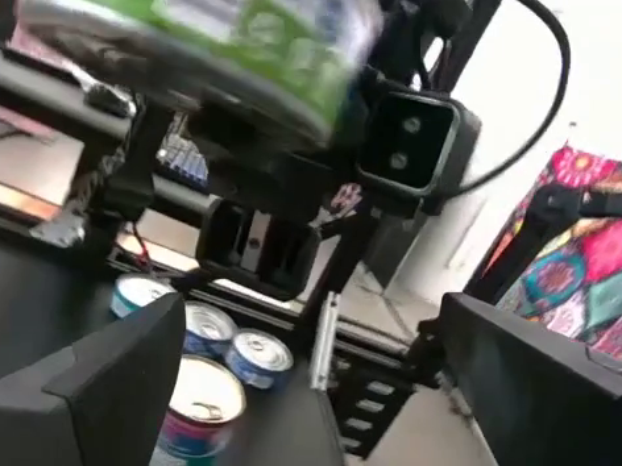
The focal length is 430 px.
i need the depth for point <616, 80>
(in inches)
Approximately 145.2 inches.
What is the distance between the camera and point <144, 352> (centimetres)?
Approximately 7.8 centimetres.
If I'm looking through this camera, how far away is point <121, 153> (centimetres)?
Approximately 56.6 centimetres.
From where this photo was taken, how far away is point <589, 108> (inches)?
Approximately 148.6 inches.
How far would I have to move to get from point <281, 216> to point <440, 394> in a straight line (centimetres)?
Approximately 299.3 centimetres.
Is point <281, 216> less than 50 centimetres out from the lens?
Yes.
